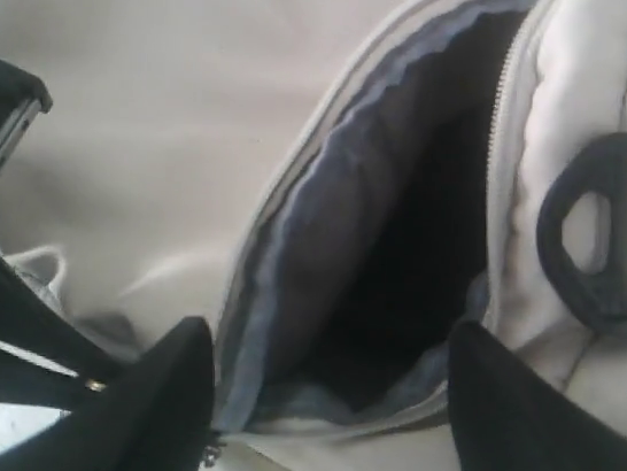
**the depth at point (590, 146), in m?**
0.12

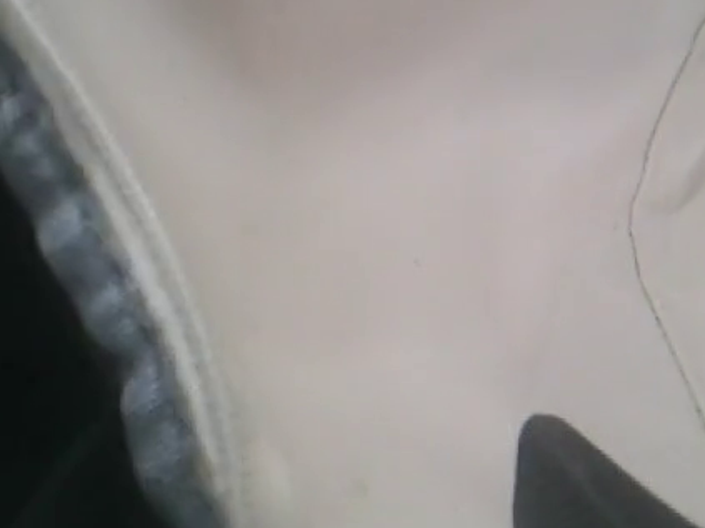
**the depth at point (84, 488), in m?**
0.10

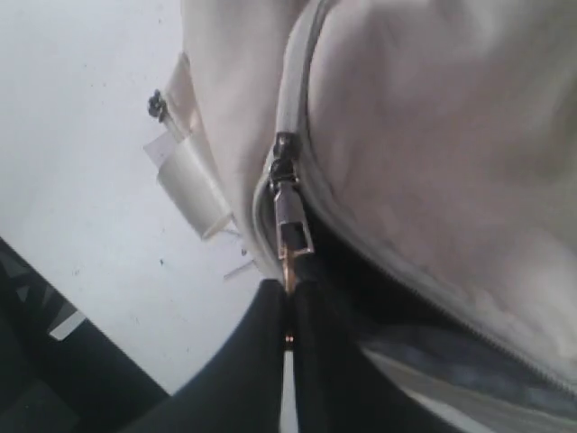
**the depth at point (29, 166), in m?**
0.34

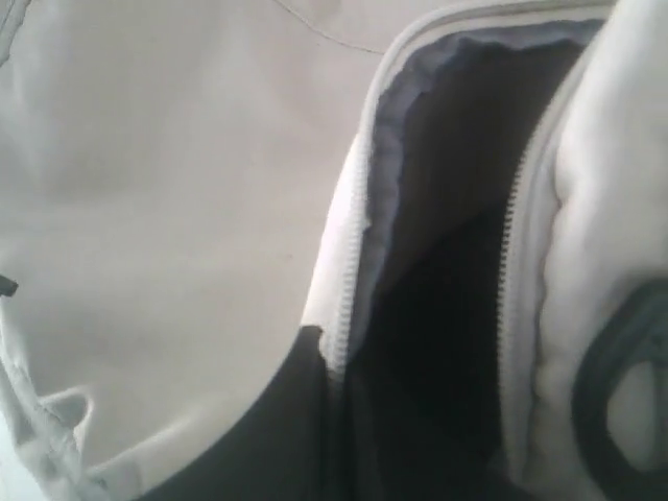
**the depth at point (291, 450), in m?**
0.07

